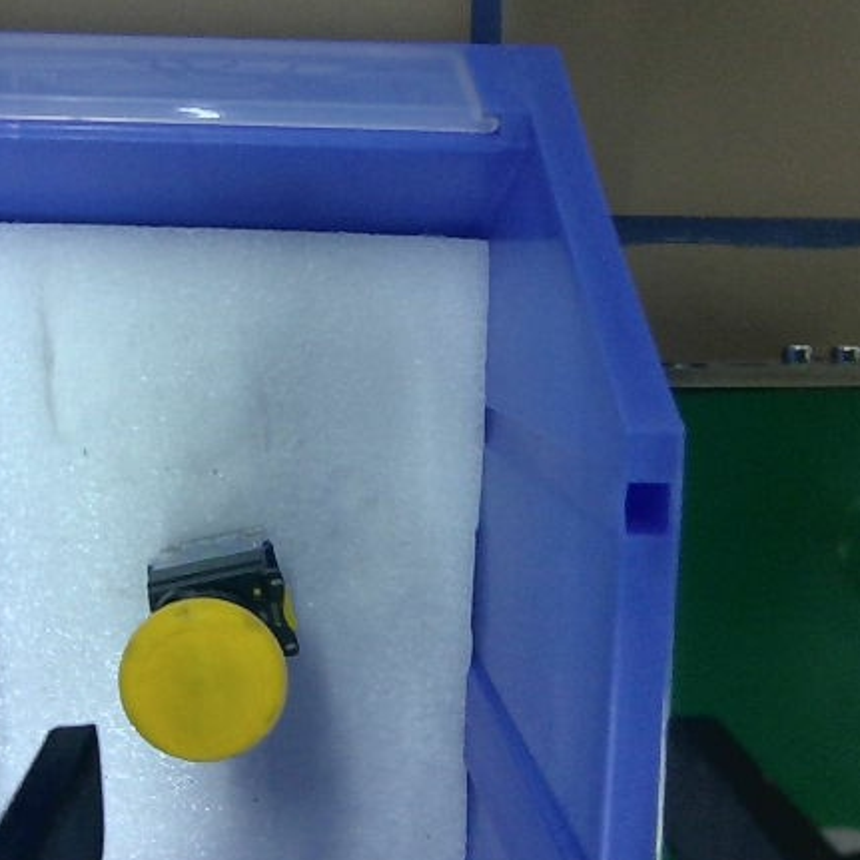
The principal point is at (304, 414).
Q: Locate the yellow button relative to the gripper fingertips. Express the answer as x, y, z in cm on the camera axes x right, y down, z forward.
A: [-3.5, -0.1, 4.9]
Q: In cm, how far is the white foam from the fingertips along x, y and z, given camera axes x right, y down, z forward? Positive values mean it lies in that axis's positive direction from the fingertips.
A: [-6.1, -6.5, 11.9]
